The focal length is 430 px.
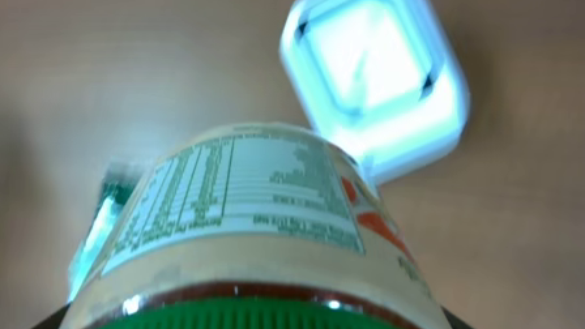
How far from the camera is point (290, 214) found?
74mm

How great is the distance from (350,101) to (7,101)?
407 millimetres

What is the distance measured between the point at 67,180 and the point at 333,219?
0.413 meters

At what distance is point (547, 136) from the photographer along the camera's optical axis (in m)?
0.313

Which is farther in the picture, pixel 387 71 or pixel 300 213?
pixel 387 71

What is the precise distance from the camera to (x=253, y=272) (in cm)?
6.3

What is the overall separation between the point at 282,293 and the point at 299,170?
0.032 metres

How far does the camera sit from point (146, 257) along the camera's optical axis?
0.068m

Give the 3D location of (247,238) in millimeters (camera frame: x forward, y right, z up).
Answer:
(68, -7, -12)

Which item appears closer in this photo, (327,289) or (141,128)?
(327,289)

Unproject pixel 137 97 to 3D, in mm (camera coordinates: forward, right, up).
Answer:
(410, -155, 67)

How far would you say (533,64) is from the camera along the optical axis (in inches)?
12.78

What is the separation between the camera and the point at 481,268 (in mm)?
309

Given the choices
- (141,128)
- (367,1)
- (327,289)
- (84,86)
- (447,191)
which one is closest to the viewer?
(327,289)

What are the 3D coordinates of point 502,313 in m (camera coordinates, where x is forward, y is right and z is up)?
(0.300, 0.141, -0.101)

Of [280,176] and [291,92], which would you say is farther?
[291,92]

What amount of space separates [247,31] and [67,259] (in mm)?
281

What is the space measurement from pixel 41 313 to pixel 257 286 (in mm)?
431

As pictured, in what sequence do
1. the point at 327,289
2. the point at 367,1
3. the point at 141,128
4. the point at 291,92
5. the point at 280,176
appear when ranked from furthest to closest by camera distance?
the point at 141,128
the point at 291,92
the point at 367,1
the point at 280,176
the point at 327,289

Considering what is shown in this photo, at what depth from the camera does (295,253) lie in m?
0.067

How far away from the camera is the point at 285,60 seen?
37.6cm

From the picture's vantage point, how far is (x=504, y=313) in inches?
11.82
